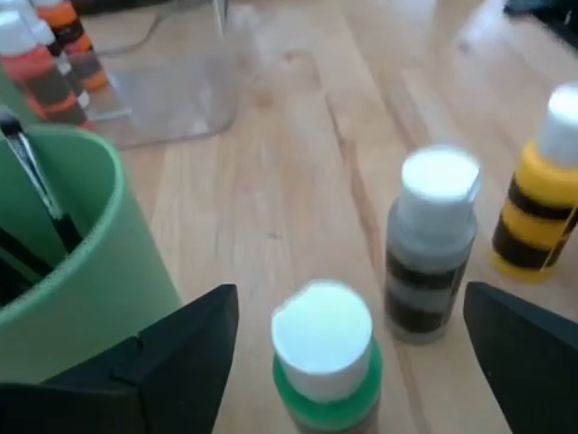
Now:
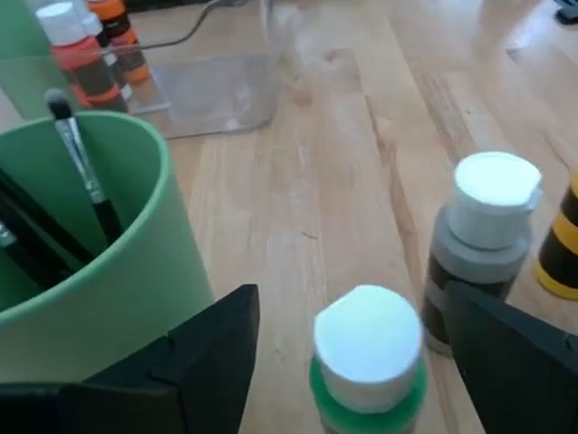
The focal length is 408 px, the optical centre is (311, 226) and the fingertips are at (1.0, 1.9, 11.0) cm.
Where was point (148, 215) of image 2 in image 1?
[105, 227]
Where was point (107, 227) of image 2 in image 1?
[66, 240]
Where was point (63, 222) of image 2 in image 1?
[22, 239]
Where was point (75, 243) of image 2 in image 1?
[35, 258]
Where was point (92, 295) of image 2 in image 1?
[51, 309]
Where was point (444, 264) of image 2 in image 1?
[398, 256]
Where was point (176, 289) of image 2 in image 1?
[139, 295]
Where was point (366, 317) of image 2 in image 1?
[319, 313]
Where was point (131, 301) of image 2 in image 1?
[91, 311]
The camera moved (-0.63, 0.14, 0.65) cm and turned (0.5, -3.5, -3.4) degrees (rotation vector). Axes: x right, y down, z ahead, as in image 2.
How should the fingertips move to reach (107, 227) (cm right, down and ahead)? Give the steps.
In image 1: (66, 240)
Lens distortion: small
Without the rotation = (66, 240) rotated by (-0.5, 3.5, 3.4) degrees = (98, 230)
Shift in x = 98 − 107 = -9 px, too small to triangulate
Depth by eye ≈ 15.3 cm
Right of the camera = (x − centre x) × depth / focal length = (107 − 311) × 15.3 / 408 = -7.7 cm
Down from the camera = (y − centre y) × depth / focal length = (227 − 226) × 15.3 / 408 = 0.0 cm
Offset = (right, down, depth) − fingertips = (-7.7, 0.0, 15.3) − (1.0, 1.9, 11.0) = (-8.7, -1.9, 4.3) cm
Is that point where the fingertips would close? no
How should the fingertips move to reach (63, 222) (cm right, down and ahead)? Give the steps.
In image 1: (22, 239)
Lens distortion: small
Without the rotation = (22, 239) rotated by (-0.5, 3.5, 3.4) degrees = (58, 226)
Shift in x = 58 − 63 = -5 px, too small to triangulate
Depth by eye ≈ 16.0 cm
Right of the camera ≈ -9.9 cm
Down from the camera ≈ -0.2 cm
Offset = (right, down, depth) − fingertips = (-9.9, -0.2, 16.0) − (1.0, 1.9, 11.0) = (-10.9, -2.1, 5.0) cm
Is that point where the fingertips would close? no
